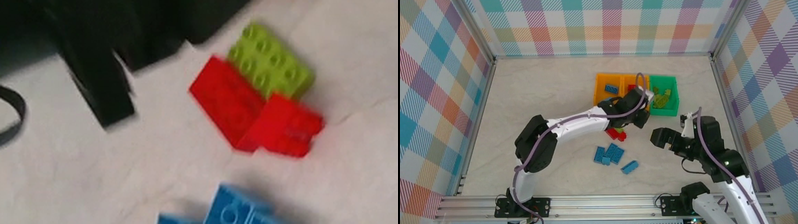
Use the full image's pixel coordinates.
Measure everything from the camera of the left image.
Input: How far should the jaws open to grab the olive-green brick @ (271, 58)?
Output: 0.033m.
Input: Checking: how far is the olive-green brick @ (271, 58) from my camera right now?
Output: 0.340m.
